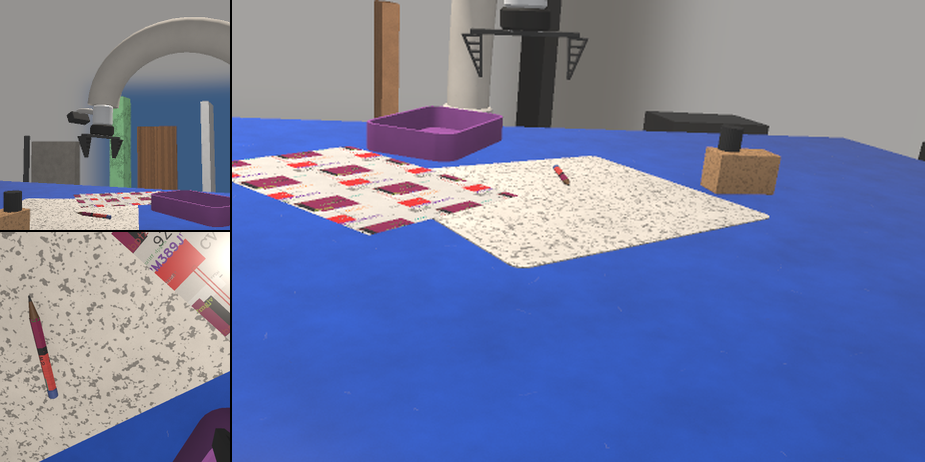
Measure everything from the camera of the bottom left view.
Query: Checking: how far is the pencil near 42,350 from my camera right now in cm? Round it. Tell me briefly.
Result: 23 cm.
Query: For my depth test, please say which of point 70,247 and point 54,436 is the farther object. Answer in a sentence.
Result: My answer is point 54,436.
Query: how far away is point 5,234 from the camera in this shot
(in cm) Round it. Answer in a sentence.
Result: The camera is 20 cm from point 5,234.
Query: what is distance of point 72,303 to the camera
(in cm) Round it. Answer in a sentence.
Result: The camera is 22 cm from point 72,303.
